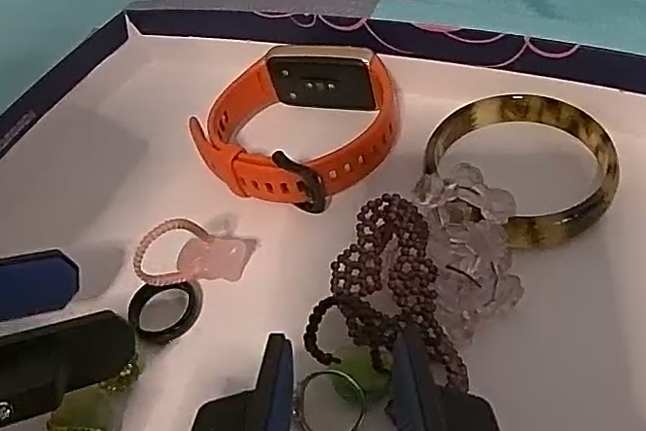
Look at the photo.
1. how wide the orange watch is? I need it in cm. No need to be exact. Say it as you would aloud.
Seven centimetres
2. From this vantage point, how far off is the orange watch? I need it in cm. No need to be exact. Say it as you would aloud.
Twenty-one centimetres
